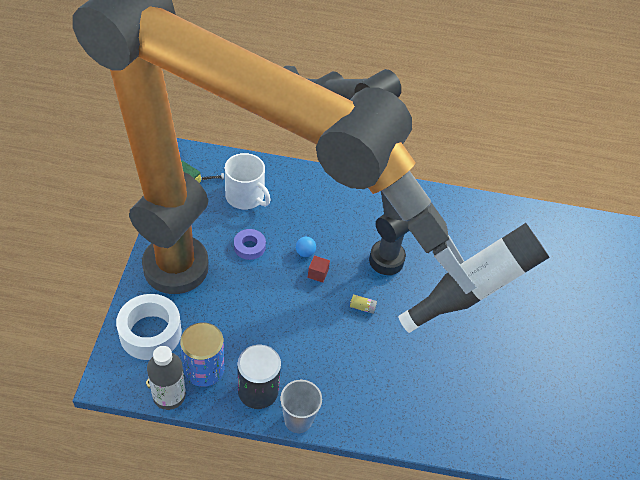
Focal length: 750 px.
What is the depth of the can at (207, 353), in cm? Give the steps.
Physical size ≈ 7.2 cm
Edges: (182, 357), (223, 352)
Size in pixels = √((223 − 182)² + (357 − 352)²) = 41 px
Distance = focal length × physical size / size in pixels = 750 × 7.2 / 41 = 131.7 cm
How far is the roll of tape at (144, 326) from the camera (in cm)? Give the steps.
Physical size ≈ 11.1 cm
Edges: (119, 333), (179, 318)
Size in pixels = √((179 − 119)² + (333 − 318)²) = 62 px
Distance = focal length × physical size / size in pixels = 750 × 11.1 / 62 = 134.3 cm
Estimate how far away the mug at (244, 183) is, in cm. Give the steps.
Physical size ≈ 11.7 cm
Edges: (240, 154), (249, 208)
Size in pixels = √((249 − 240)² + (208 − 154)²) = 55 px
Distance = focal length × physical size / size in pixels = 750 × 11.7 / 55 = 159.5 cm
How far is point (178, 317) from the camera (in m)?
1.392
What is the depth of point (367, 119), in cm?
100.9
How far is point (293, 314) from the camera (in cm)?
147.4
